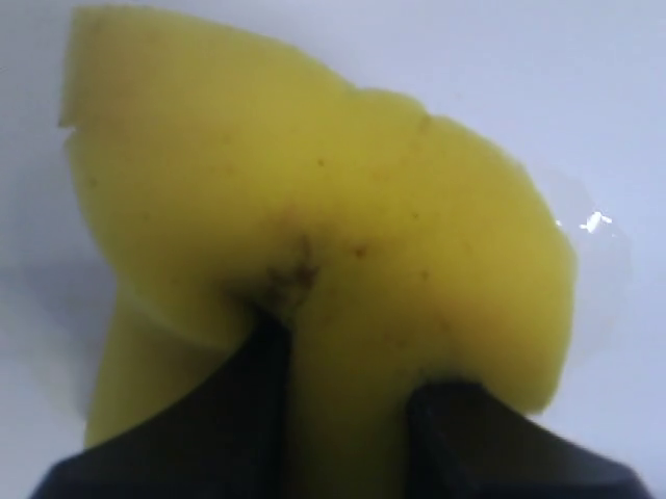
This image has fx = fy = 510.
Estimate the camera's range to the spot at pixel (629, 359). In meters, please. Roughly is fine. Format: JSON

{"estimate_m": 0.13}

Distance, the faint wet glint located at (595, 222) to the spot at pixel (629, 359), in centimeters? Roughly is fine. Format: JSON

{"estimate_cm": 3}

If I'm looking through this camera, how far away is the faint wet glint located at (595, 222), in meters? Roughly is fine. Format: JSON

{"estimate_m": 0.13}

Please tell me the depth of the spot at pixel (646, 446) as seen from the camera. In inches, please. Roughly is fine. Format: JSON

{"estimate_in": 5}

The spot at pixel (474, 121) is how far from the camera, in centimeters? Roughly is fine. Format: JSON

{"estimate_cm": 13}

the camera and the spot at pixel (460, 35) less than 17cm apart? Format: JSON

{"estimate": true}

